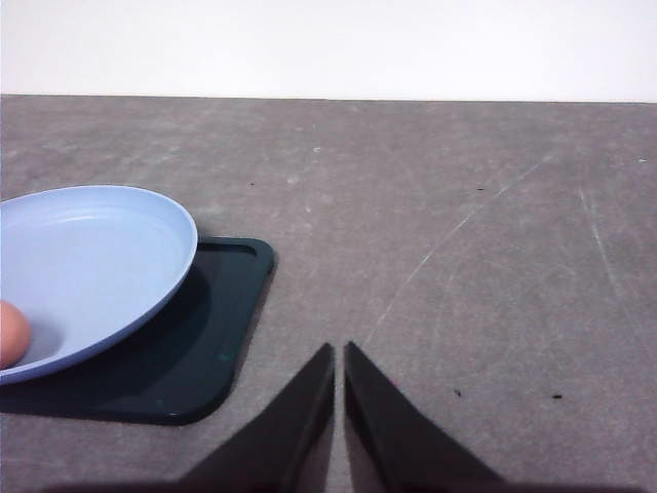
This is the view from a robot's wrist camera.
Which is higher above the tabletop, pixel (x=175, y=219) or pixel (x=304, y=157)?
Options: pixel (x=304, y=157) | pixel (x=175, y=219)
pixel (x=175, y=219)
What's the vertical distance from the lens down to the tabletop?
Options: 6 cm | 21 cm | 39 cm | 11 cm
21 cm
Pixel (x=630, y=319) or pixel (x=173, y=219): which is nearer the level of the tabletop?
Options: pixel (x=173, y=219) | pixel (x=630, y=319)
pixel (x=630, y=319)
